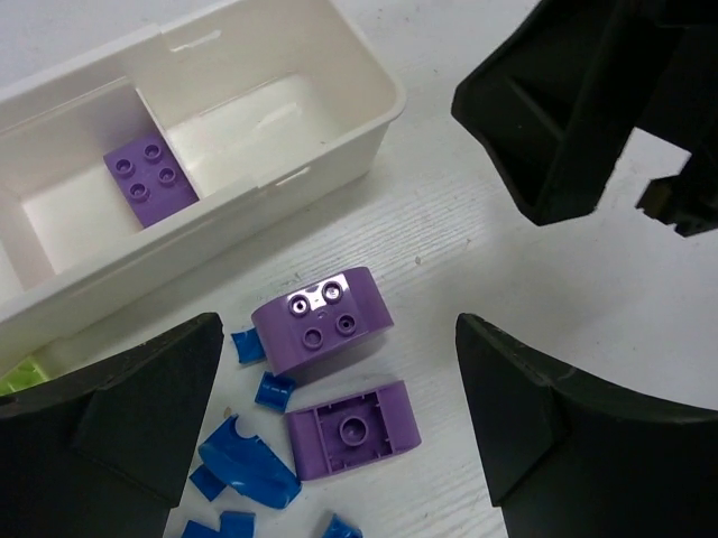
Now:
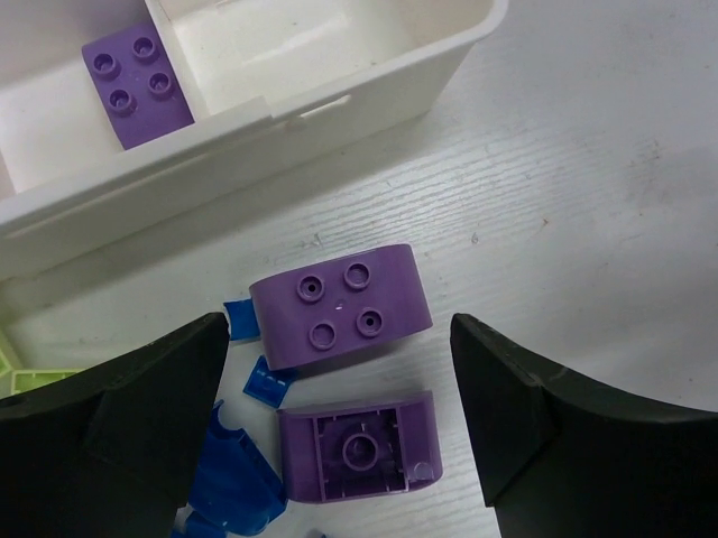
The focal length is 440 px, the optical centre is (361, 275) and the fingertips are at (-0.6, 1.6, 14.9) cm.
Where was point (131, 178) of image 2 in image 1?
[153, 246]
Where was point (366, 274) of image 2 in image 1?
[338, 289]
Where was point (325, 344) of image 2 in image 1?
[315, 344]
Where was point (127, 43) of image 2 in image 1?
[139, 149]
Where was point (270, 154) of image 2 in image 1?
[257, 215]
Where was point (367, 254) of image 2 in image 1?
[337, 276]
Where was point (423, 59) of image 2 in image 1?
[357, 137]
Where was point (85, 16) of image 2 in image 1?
[104, 134]
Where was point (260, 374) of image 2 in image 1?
[266, 388]
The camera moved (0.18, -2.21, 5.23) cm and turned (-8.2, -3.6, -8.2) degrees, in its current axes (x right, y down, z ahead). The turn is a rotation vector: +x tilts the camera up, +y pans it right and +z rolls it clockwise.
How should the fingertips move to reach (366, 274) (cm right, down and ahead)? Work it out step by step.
Match in image 1: (338, 289)
Lens distortion: small
With the camera's turn undone = (338, 289) rotated by (8.2, 3.6, 8.2) degrees = (368, 225)
Disparity in y = 225 - 274 = -49 px
Pixels from centre = 225 - 275 = -50 px
Depth = (focal length * move down - pixels from centre * move ahead) / disparity = (440 * (-2.21) - (-50) * 5.23) / (-49) = (-972.4 - (-261.5)) / (-49) = -710.9 / (-49) = 14.5 cm
Right of the camera = (x - centre x) * depth / focal length = (366 - 361) * 14.5 / 440 = 0.2 cm
Down from the camera = (y - centre y) * depth / focal length = (274 - 275) * 14.5 / 440 = 0.0 cm
From the fingertips = (right, down, depth) - fingertips = (0.2, 0.0, 14.5) - (-0.6, 1.6, 14.9) = (0.8, -1.6, -0.4) cm
Is that point where the fingertips would close? maybe
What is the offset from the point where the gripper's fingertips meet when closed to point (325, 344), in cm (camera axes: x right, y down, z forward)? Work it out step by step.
Match in image 1: (315, 344)
Lens distortion: small
With the camera's turn undone = (315, 344) rotated by (8.2, 3.6, 8.2) degrees = (338, 275)
Disparity in y = 275 - 344 = -69 px
Pixels from centre = 275 - 275 = 0 px
Depth = (focal length * move down - pixels from centre * move ahead) / disparity = (440 * (-2.21) - 0 * 5.23) / (-69) = (-972.4 - 0) / (-69) = -972.4 / (-69) = 14.1 cm
Right of the camera = (x - centre x) * depth / focal length = (325 - 361) * 14.1 / 440 = -1.2 cm
Down from the camera = (y - centre y) * depth / focal length = (344 - 275) * 14.1 / 440 = 2.2 cm
From the fingertips = (right, down, depth) - fingertips = (-1.2, 2.2, 14.1) - (-0.6, 1.6, 14.9) = (-0.6, 0.6, -0.8) cm
Is that point where the fingertips would close? yes
